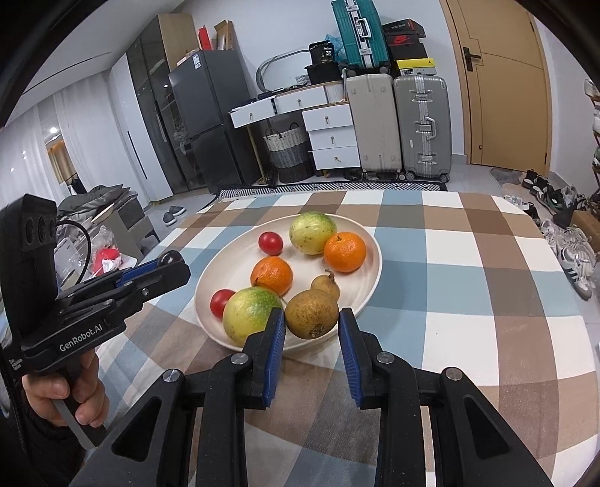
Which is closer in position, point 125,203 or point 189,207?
point 125,203

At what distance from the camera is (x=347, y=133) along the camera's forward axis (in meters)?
1.384

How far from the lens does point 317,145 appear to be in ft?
5.009

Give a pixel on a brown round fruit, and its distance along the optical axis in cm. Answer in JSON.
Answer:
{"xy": [311, 312], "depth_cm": 11.2}

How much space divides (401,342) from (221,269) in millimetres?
216

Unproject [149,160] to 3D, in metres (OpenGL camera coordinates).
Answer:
(-2.122, 1.303, -2.248)

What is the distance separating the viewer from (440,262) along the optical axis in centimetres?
21.5

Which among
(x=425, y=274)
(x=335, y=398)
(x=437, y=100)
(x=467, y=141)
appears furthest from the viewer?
(x=467, y=141)

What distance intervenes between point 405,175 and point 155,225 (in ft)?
7.801

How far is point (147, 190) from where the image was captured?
2673 mm

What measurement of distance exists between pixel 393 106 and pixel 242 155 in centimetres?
132.8

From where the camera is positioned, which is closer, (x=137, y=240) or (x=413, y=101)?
(x=413, y=101)

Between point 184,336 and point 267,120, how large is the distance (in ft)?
7.212

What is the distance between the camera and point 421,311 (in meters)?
0.178

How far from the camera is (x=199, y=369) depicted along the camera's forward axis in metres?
0.178

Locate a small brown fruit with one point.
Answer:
[326, 286]

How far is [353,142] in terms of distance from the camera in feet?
4.646

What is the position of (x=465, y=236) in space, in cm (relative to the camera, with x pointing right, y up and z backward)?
(18.8, 2.8, -23.4)

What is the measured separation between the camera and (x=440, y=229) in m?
0.255
